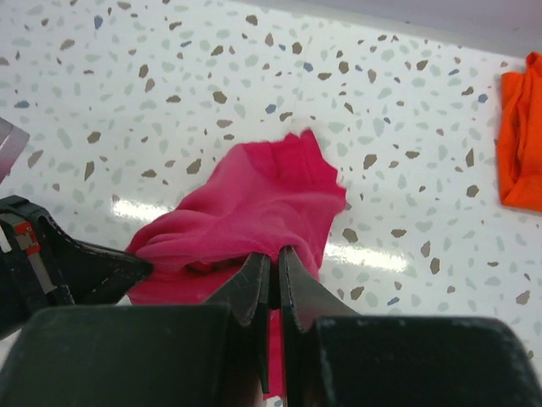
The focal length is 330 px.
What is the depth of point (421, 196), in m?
0.433
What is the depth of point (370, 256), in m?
0.418
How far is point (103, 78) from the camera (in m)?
0.452
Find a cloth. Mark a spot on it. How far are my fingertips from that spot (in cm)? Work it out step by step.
Where the fingertips would meet: at (274, 248), depth ≈ 14.9 cm
Cloth: at (520, 139), depth ≈ 41.9 cm
Ahead = object depth - fingertip depth = 41.9 - 14.9 = 27.0 cm
Right of the fingertips ≈ 31.0 cm
Down from the fingertips ≈ -10.6 cm
Distance = √(ahead² + right² + down²) = √(27.0² + 31.0² + (-10.6)²) = 42.5 cm
